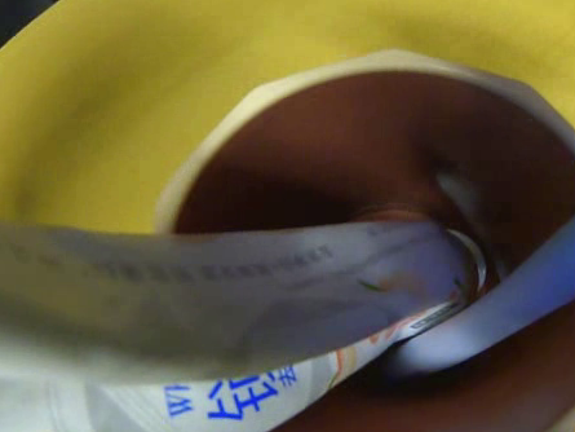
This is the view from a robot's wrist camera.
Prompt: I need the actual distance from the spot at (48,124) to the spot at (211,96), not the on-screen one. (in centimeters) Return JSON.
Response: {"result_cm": 18.4}

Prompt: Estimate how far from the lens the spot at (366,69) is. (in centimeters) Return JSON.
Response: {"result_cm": 8.4}

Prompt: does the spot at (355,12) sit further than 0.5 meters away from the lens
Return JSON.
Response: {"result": false}

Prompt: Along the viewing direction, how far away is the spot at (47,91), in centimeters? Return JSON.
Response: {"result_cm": 36.1}

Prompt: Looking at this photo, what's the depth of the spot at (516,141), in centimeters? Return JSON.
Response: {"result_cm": 8.1}

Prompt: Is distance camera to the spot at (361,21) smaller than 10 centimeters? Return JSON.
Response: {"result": false}

